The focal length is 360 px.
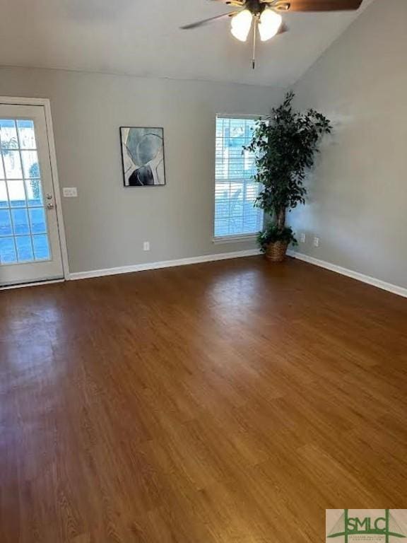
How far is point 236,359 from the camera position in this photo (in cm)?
284

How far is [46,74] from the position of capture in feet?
13.2

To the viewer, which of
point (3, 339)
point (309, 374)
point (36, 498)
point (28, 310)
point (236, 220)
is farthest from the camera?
point (236, 220)

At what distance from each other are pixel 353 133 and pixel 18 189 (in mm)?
4029

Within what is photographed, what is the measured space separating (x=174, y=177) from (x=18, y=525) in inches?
163

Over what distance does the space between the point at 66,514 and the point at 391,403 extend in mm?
1955

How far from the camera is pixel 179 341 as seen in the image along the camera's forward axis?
10.2 feet

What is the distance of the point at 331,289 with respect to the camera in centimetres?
432

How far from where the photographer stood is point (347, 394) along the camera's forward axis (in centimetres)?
242

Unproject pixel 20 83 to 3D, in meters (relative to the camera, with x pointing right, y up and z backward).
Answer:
(-1.97, 2.02, -3.93)

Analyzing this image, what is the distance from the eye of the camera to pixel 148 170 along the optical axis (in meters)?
4.73

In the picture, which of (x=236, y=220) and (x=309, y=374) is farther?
(x=236, y=220)

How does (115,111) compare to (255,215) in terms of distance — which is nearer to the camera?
(115,111)

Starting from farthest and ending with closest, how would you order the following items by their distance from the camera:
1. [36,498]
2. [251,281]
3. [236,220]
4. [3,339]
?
[236,220] > [251,281] > [3,339] > [36,498]

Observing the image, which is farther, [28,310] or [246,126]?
[246,126]

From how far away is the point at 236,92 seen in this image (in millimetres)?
5027

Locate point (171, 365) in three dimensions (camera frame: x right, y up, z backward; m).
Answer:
(-0.24, -0.71, -2.77)

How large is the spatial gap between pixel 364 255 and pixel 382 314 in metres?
1.13

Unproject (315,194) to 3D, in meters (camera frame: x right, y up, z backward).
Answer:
(1.58, 1.09, -5.16)

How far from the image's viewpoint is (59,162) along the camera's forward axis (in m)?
4.28

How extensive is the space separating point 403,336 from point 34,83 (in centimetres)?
452

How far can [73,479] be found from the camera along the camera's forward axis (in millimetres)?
1788

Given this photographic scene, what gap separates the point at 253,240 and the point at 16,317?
3.53 m
